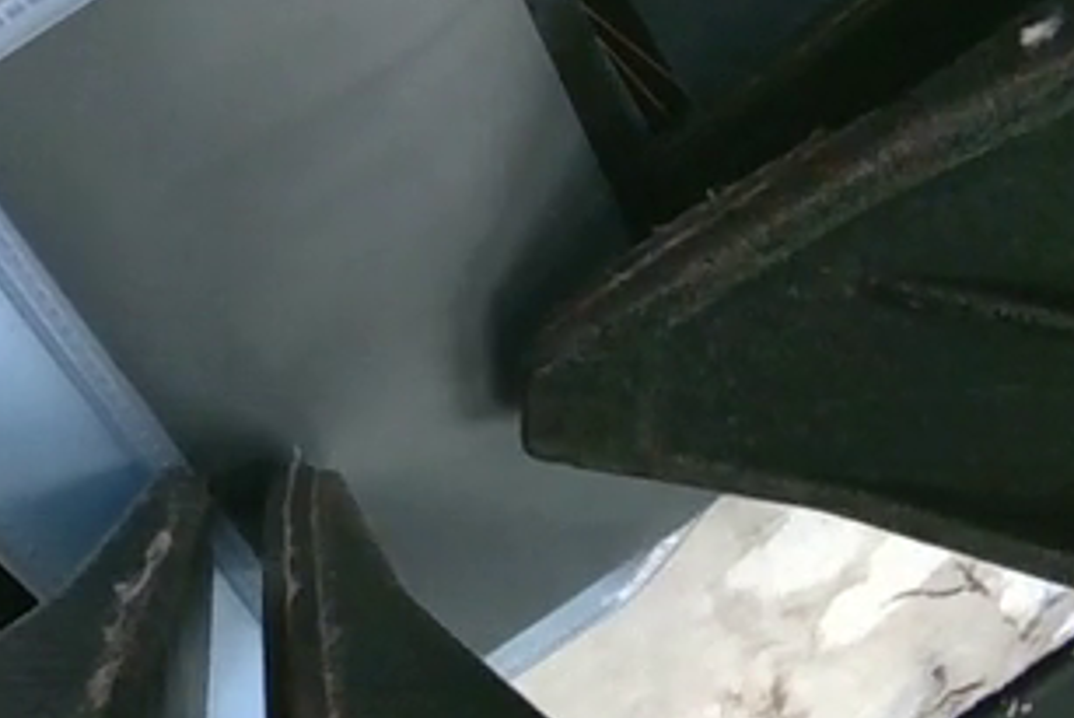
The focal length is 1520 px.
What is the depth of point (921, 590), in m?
0.218
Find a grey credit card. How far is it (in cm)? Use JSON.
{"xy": [271, 148], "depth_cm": 14.2}
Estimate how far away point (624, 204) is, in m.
0.159
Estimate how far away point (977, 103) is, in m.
0.114
